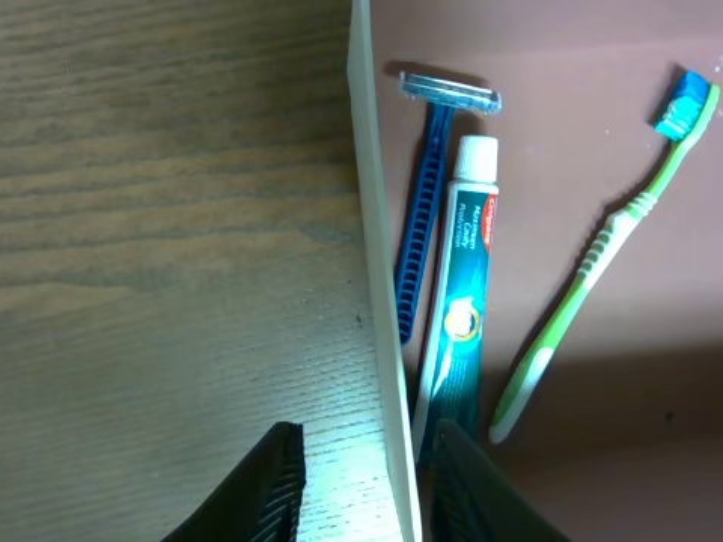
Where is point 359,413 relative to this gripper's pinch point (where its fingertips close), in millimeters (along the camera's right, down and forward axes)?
(1, 32, 130)

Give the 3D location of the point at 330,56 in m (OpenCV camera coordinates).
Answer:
(-0.014, -0.094, 0.214)

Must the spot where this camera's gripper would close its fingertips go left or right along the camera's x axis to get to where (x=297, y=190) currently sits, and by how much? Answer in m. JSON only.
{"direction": "left", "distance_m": 0.026}

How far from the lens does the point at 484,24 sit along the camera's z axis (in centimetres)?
20.2

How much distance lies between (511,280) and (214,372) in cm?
14.1

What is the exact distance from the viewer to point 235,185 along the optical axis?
0.216 metres

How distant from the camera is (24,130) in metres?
0.208

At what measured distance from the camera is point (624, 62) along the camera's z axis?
0.723 feet

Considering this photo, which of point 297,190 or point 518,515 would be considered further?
point 297,190

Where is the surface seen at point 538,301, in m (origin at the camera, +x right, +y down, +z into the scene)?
(0.081, 0.014, 0.226)

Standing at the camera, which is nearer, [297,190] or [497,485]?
[497,485]

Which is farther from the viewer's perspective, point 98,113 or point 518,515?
point 98,113

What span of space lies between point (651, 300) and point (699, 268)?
1.07 inches

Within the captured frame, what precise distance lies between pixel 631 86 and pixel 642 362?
5.00 inches

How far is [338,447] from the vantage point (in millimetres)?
226

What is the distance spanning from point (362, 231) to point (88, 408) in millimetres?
148

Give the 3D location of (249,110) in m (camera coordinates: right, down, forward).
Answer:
(-0.049, -0.070, 0.214)

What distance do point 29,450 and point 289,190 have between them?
0.167 meters

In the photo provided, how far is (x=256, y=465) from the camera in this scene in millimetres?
76

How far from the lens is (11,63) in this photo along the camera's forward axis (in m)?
0.206

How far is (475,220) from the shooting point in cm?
20.3

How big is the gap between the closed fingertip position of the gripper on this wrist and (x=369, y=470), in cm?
14.5

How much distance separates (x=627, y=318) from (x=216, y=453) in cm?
20.0

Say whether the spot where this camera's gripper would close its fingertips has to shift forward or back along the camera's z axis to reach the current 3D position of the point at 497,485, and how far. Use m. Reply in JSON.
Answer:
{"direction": "back", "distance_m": 0.023}

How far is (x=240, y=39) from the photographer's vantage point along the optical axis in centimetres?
21.2
